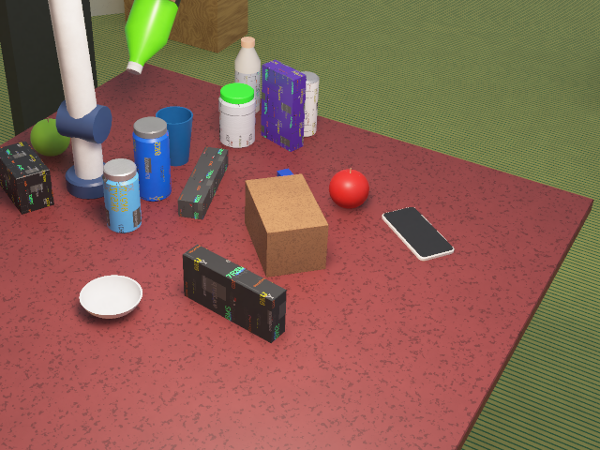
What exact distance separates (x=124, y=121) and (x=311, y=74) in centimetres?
42.4

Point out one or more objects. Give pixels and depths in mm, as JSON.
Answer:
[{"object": "phone", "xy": [417, 233], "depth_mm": 1710}]

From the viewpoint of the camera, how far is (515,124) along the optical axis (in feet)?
11.965

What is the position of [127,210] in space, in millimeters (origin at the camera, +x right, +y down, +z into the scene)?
(-308, -26, 1655)

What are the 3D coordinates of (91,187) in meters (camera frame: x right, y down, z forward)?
(-0.394, -0.070, 1.754)

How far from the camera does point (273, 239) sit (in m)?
1.556

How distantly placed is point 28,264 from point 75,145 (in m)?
0.254

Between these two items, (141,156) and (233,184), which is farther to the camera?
(233,184)

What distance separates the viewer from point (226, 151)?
73.31 inches

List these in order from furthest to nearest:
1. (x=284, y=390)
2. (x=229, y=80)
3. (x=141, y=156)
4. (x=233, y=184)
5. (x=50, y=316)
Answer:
(x=229, y=80), (x=233, y=184), (x=141, y=156), (x=50, y=316), (x=284, y=390)

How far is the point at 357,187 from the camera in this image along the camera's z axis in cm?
173.9

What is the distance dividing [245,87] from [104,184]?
419 millimetres

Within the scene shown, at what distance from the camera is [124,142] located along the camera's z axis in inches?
76.81

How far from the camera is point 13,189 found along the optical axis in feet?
5.633

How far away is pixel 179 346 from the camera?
1.453 metres

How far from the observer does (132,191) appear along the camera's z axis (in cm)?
164.1

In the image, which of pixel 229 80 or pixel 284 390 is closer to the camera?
pixel 284 390

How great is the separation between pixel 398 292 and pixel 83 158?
0.640 meters
